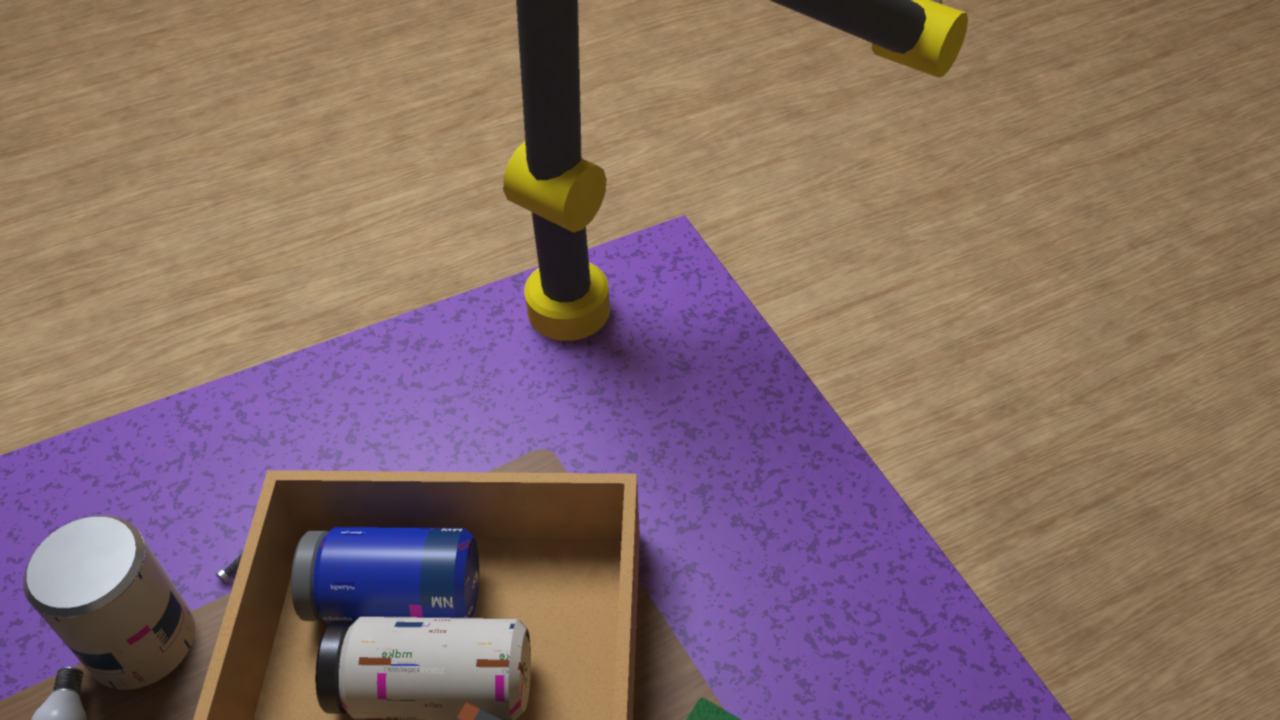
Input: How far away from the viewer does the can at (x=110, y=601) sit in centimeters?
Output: 71.2 cm
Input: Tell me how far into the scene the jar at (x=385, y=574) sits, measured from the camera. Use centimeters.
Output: 76.5 cm
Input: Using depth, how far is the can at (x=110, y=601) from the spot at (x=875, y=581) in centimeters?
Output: 50.8 cm
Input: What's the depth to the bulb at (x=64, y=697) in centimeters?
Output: 75.6 cm
